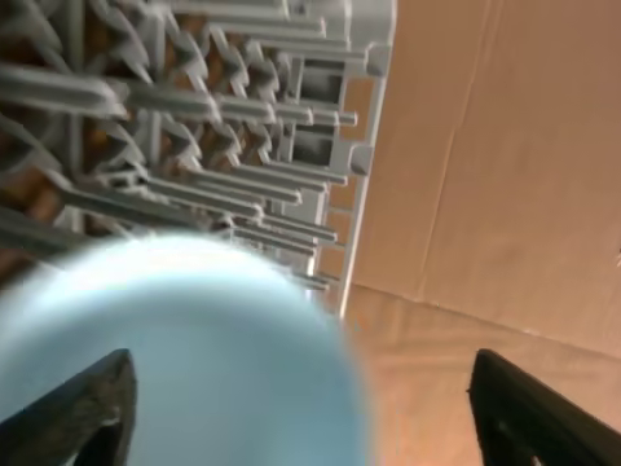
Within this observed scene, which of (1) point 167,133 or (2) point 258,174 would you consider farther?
(2) point 258,174

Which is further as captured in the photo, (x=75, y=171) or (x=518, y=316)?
(x=518, y=316)

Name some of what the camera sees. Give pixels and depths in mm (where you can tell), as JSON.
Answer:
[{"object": "grey rack", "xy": [223, 168], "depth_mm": 318}, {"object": "blurred light-blue round dish", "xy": [185, 363]}]

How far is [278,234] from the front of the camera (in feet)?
1.329

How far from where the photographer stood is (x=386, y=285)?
541 mm

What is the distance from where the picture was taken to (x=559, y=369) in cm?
48.1

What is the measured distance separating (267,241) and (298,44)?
0.174m

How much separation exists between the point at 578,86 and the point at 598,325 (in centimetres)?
25.7

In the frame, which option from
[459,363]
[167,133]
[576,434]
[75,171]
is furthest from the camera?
[459,363]

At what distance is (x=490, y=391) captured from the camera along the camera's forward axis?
8.5 cm

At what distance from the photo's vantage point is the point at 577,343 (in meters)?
0.469

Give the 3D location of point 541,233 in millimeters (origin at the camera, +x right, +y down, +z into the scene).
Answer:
(255, 1, 462)

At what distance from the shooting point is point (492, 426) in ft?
0.275

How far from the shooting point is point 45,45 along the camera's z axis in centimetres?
17.6

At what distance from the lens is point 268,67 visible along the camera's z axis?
34.3 cm

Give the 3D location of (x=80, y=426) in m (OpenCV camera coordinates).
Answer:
(-0.039, 0.032, 0.070)

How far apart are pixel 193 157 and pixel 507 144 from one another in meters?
0.347

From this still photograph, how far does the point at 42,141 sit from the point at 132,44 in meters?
0.070
